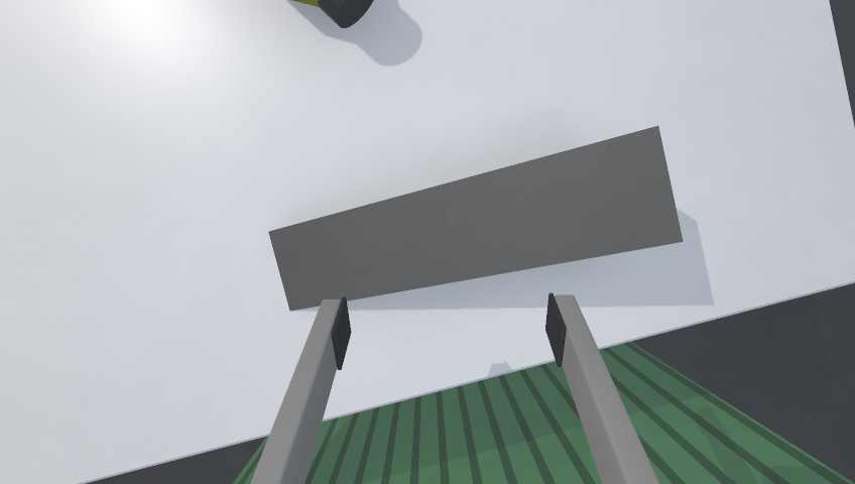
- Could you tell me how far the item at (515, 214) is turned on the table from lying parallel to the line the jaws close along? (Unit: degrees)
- Around 12°.
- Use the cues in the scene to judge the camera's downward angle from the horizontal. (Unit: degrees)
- Around 86°.
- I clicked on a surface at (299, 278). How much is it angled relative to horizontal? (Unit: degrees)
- Around 22°.
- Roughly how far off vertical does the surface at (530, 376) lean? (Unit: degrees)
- Around 0°.
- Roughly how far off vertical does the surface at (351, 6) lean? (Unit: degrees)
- Around 0°.
